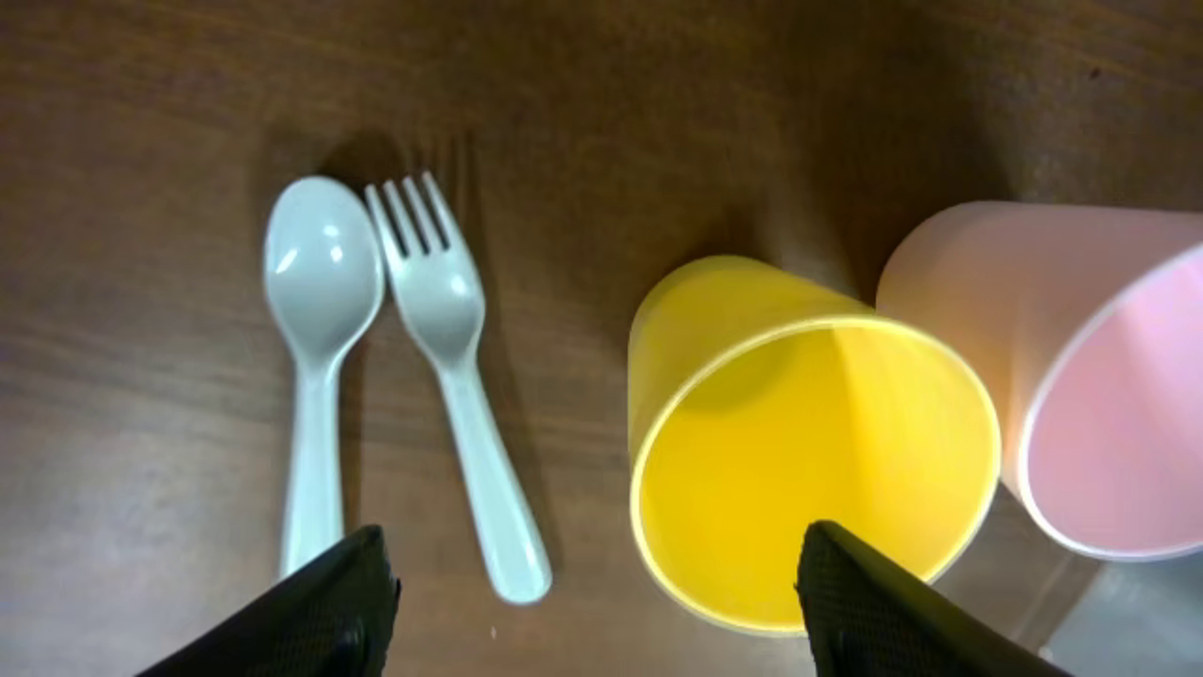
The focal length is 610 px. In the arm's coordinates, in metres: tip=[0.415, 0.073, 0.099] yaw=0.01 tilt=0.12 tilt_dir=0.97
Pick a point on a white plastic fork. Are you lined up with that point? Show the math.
White plastic fork: at (427, 256)
Going straight down, the gripper lands at: (578, 326)
Error right in the picture ≈ -0.044 m
Error up in the picture ≈ 0.024 m
Picture right, in the arm's axes = (cos(yaw), sin(yaw)) = (cos(0.01), sin(0.01)) = (1.000, 0.010)
Picture up, in the arm's axes = (-sin(yaw), cos(yaw)) = (-0.010, 1.000)
Move = error right × picture right + error up × picture up = -0.044 × (1.000, 0.010) + 0.024 × (-0.010, 1.000) = (-0.044, 0.024) m
Goal = tip + move = (0.415, 0.073) + (-0.044, 0.024) = (0.371, 0.097) m
Distance to move = √((-0.044)² + 0.024²) = 0.050 m
Lined up (within 0.02 m)? 0.050 ≥ 0.02, so no
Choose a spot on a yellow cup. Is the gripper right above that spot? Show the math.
Yellow cup: at (812, 412)
Going straight down, the gripper lands at: (578, 326)
Error right in the picture ≈ 0.066 m
Error up in the picture ≈ -0.015 m
Picture right, in the arm's axes = (cos(yaw), sin(yaw)) = (cos(0.01), sin(0.01)) = (1.000, 0.010)
Picture up, in the arm's axes = (-sin(yaw), cos(yaw)) = (-0.010, 1.000)
Move = error right × picture right + error up × picture up = 0.066 × (1.000, 0.010) + (-0.015) × (-0.010, 1.000) = (0.066, -0.014) m
Goal = tip + move = (0.415, 0.073) + (0.066, -0.014) = (0.481, 0.059) m
Distance to move = √(0.066² + (-0.014)²) = 0.067 m
Lined up (within 0.02 m)? 0.067 ≥ 0.02, so no
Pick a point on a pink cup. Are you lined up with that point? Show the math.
Pink cup: at (1055, 290)
Going straight down, the gripper lands at: (578, 326)
Error right in the picture ≈ 0.095 m
Error up in the picture ≈ 0.032 m
Picture right, in the arm's axes = (cos(yaw), sin(yaw)) = (cos(0.01), sin(0.01)) = (1.000, 0.010)
Picture up, in the arm's axes = (-sin(yaw), cos(yaw)) = (-0.010, 1.000)
Move = error right × picture right + error up × picture up = 0.095 × (1.000, 0.010) + 0.032 × (-0.010, 1.000) = (0.095, 0.033) m
Goal = tip + move = (0.415, 0.073) + (0.095, 0.033) = (0.510, 0.106) m
Distance to move = √(0.095² + 0.033²) = 0.101 m
Lined up (within 0.02 m)? 0.101 ≥ 0.02, so no
